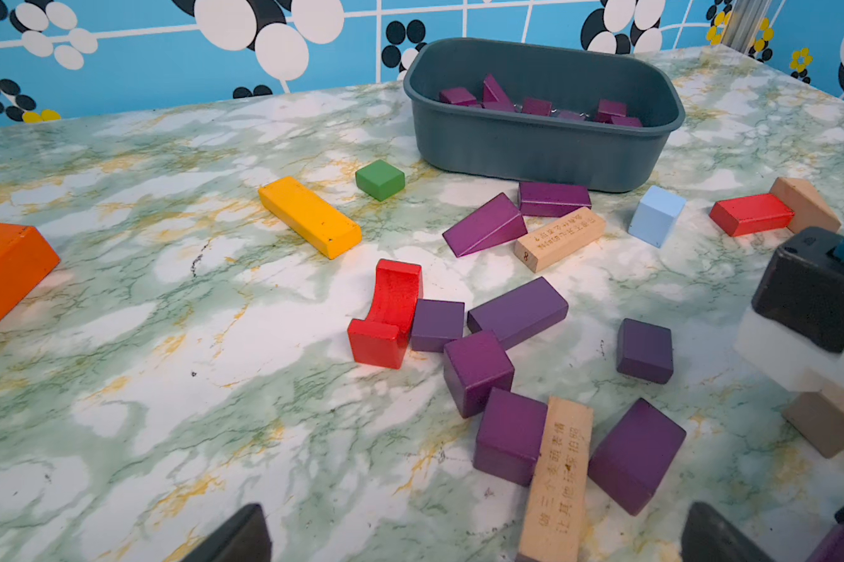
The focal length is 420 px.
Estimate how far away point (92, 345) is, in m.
0.251
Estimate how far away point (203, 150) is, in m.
0.400
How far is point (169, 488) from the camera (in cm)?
20.1
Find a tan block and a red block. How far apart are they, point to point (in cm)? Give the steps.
Tan block: at (553, 525), depth ≈ 18.8 cm
Red block: at (759, 213), depth ≈ 35.9 cm
Gap in the image plane ≈ 26.1 cm
Depth gap = 35.9 - 18.8 = 17.1 cm
Straight-line distance = √(gap in the image plane² + depth gap²) = √(26.1² + 17.1²) = 31.2 cm
